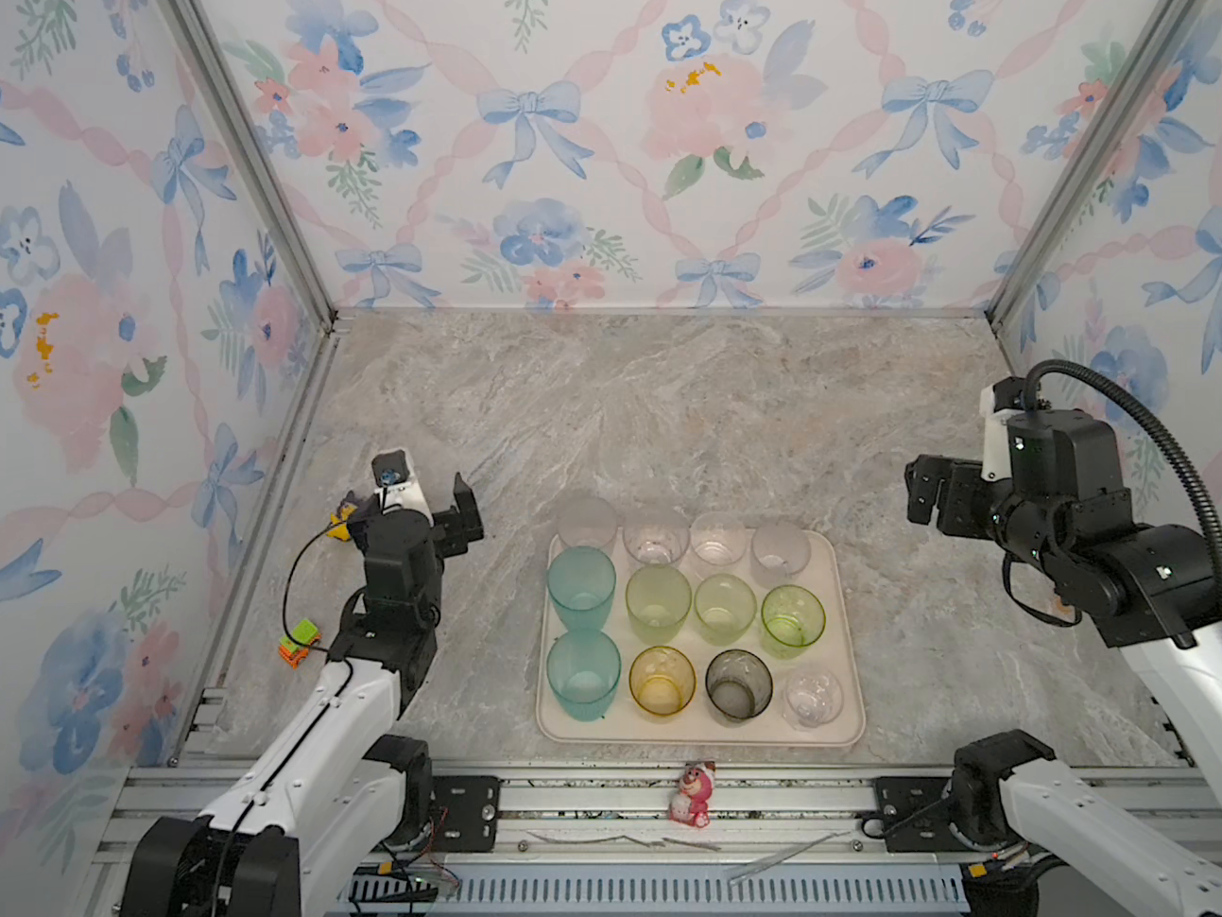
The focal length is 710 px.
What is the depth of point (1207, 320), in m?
0.841
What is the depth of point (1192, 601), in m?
0.447
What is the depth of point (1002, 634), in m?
0.891
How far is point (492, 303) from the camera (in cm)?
127.6
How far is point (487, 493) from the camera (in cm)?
101.7
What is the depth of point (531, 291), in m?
1.254
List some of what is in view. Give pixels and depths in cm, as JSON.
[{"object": "clear smooth cup", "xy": [661, 535], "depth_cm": 90.9}, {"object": "clear textured cup", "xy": [592, 525], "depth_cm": 94.7}, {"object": "yellow amber cup", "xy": [663, 680], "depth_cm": 84.0}, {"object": "clear cup", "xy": [830, 493], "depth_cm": 102.1}]
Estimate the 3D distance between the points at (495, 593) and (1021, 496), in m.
0.631
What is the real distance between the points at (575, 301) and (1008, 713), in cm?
88.0
